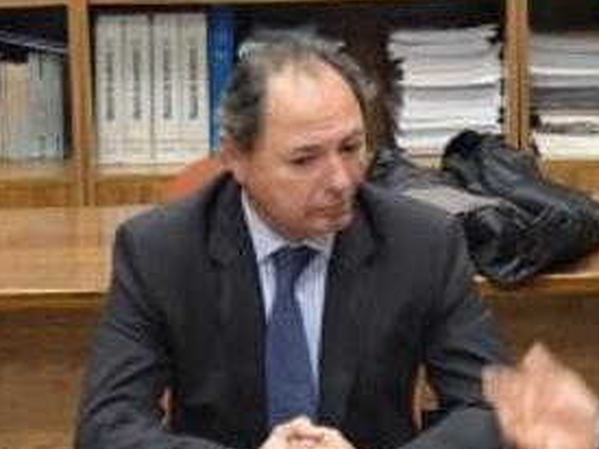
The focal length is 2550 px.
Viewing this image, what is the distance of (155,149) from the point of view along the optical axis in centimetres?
546

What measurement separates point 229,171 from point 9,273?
0.72 meters

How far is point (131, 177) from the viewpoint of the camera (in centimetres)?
535

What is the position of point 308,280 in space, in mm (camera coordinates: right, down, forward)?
(12, 75, 3429)

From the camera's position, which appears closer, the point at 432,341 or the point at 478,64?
the point at 432,341

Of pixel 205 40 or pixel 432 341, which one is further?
pixel 205 40

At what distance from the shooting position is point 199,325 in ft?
11.1

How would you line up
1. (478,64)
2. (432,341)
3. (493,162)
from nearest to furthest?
(432,341) → (493,162) → (478,64)

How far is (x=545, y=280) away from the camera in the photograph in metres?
4.00

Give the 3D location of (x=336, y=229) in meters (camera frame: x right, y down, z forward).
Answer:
(0.05, 0.01, 3.39)

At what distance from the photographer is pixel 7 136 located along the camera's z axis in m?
5.53

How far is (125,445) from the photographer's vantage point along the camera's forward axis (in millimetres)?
3057

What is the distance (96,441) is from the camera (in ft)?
10.2

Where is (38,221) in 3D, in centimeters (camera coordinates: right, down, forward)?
(-46, -1, 449)

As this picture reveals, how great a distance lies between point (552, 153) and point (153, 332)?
217 centimetres

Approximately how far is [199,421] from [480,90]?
2131mm

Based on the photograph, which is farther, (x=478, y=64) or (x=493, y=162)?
(x=478, y=64)

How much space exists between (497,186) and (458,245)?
756 millimetres

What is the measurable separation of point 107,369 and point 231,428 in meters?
0.21

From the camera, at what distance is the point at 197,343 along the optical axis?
3.40 metres

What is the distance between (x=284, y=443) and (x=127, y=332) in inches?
20.7

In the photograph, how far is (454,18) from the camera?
5.69 m

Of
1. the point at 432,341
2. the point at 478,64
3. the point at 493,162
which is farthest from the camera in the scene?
the point at 478,64
